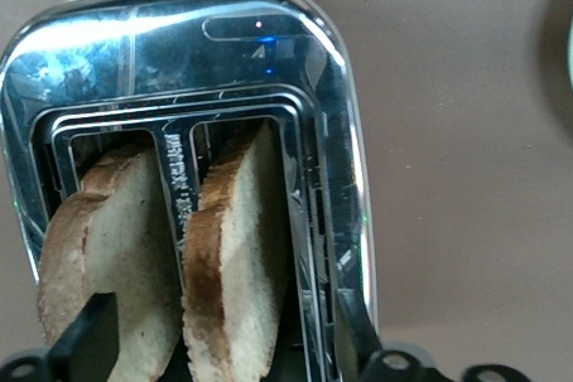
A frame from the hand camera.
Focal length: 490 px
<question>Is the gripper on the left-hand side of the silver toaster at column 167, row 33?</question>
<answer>no</answer>
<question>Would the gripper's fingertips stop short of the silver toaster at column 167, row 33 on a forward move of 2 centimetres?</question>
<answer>yes</answer>
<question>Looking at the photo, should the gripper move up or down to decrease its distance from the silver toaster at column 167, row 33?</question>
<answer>up</answer>
